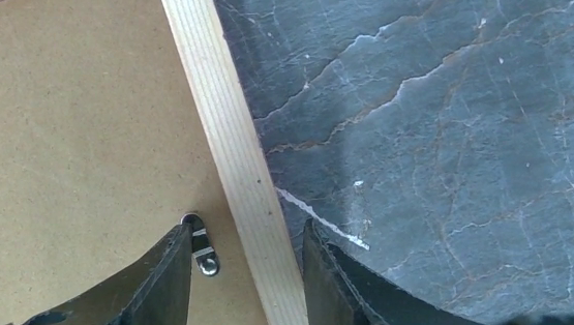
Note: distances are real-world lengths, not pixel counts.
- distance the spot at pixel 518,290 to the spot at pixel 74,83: 17.3cm
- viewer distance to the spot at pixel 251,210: 14.0cm
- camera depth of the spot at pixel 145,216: 15.2cm
